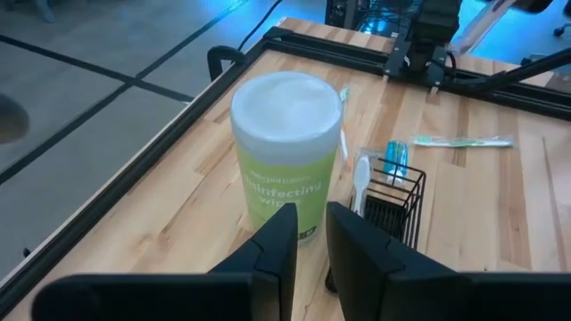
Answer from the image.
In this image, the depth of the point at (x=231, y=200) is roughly 45.0 cm.
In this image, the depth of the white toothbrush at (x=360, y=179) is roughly 26.4 cm.
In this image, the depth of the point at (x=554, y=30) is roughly 251.0 cm.
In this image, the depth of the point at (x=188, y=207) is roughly 44.1 cm.
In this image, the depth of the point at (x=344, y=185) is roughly 46.9 cm.
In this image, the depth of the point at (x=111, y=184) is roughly 44.7 cm.
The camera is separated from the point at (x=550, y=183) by 47.2 cm.
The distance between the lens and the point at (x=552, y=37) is 243.6 cm.
